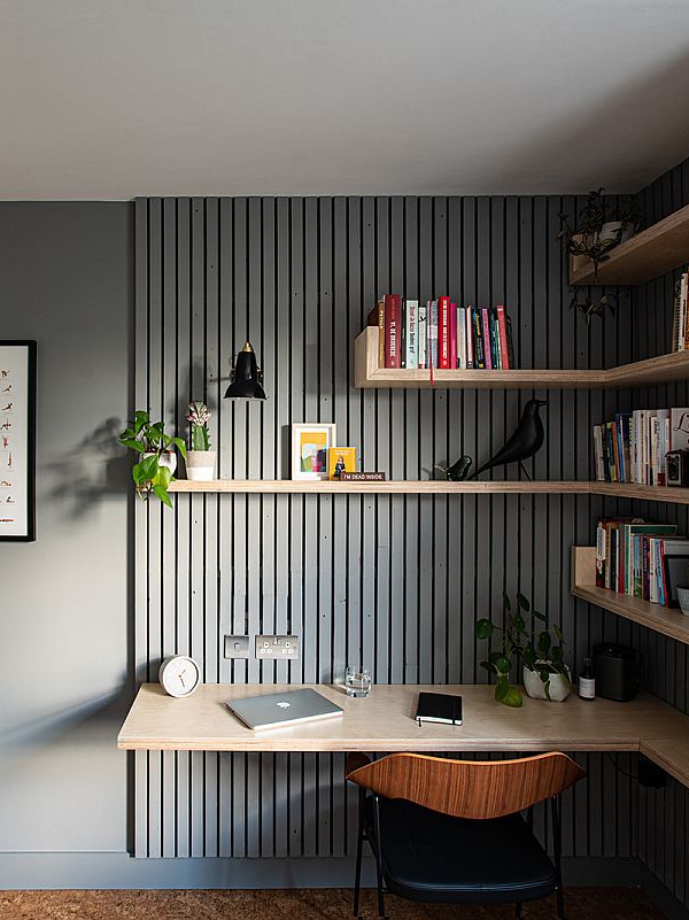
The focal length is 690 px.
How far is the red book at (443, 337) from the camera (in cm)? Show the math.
Edges: (443, 295), (443, 369)
Actual size ≈ 24.1 cm
Apparent size = 369 − 295 = 74 px
Depth = focal length × actual size ÷ apparent size = 690 × 24.1 ÷ 74 = 224.7 cm
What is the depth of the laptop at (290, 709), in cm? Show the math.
Edges: (234, 717), (333, 702)
Actual size ≈ 31.9 cm
Apparent size = √((333 − 234)² + (717 − 702)²) = 100 px
Depth = focal length × actual size ÷ apparent size = 690 × 31.9 ÷ 100 = 220.1 cm
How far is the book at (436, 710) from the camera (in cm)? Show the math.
Edges: (415, 707), (463, 710)
Actual size ≈ 15.2 cm
Apparent size = √((463 − 415)² + (710 − 707)²) = 48 px
Depth = focal length × actual size ÷ apparent size = 690 × 15.2 ÷ 48 = 218.5 cm
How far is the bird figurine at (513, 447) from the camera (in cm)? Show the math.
Edges: (538, 399), (476, 478)
Actual size ≈ 34.3 cm
Apparent size = √((538 − 476)² + (478 − 399)²) = 100 px
Depth = focal length × actual size ÷ apparent size = 690 × 34.3 ÷ 100 = 236.7 cm
